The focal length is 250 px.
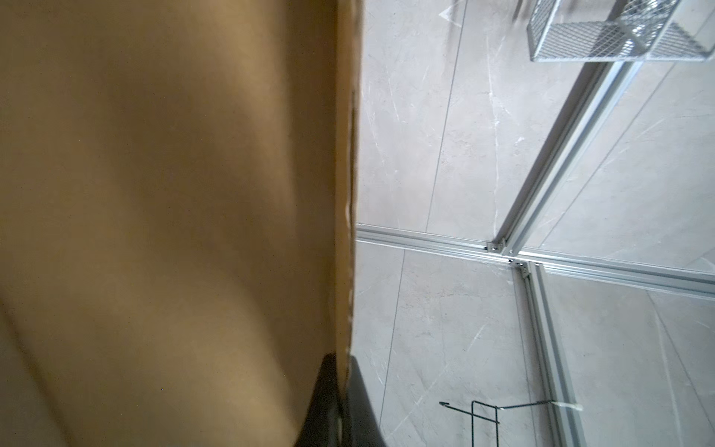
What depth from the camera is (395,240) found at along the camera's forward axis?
0.668 m

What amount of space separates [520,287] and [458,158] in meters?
0.328

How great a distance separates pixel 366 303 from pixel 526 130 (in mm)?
441

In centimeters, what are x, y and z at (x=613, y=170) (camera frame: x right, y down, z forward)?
(45.0, -8.3, 41.4)

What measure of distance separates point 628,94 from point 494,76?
16.8 centimetres

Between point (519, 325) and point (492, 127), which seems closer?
point (492, 127)

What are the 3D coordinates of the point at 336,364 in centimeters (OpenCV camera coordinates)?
(-0.2, 4.4, 8.4)

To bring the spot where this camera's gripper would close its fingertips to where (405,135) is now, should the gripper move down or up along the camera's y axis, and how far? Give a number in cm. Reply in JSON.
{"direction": "up", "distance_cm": 20.5}

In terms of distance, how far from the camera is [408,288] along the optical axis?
1.968 ft

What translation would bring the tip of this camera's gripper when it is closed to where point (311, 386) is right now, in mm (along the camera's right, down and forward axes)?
(-14, 25, 30)

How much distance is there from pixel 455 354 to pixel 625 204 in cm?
40.0

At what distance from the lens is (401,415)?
457 mm

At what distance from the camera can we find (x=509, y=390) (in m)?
0.458

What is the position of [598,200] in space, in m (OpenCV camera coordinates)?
(0.472, -0.040, 0.460)

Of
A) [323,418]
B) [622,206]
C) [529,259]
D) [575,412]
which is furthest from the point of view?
[529,259]

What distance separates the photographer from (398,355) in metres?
0.518

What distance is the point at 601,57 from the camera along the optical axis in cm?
23.3

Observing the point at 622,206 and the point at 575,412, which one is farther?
the point at 622,206

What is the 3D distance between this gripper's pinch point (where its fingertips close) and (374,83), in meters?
0.424

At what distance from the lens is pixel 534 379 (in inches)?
18.26

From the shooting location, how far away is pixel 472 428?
42.6 centimetres

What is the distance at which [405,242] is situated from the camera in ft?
2.170

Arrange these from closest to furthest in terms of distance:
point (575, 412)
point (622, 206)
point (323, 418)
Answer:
point (323, 418)
point (575, 412)
point (622, 206)

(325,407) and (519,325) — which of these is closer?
(325,407)

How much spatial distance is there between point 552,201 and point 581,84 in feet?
0.692

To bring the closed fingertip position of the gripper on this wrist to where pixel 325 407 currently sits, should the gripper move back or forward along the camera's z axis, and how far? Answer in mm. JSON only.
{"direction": "back", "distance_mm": 28}

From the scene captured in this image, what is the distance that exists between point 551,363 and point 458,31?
540mm
